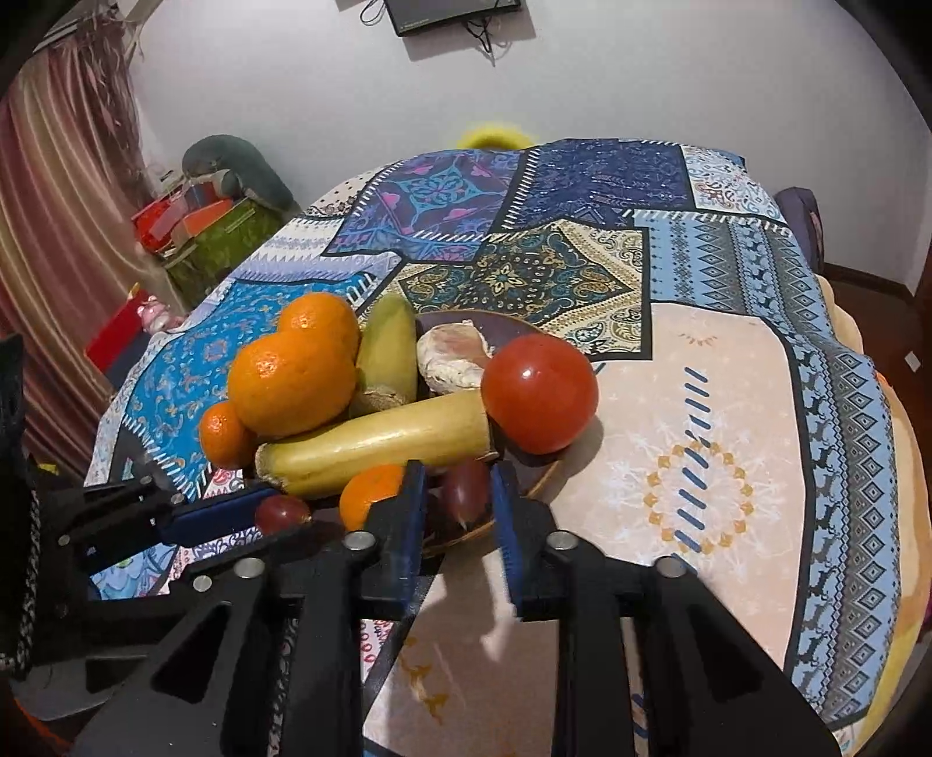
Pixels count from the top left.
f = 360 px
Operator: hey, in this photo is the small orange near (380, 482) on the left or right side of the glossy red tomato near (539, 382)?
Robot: left
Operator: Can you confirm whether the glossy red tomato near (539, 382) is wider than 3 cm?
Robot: yes
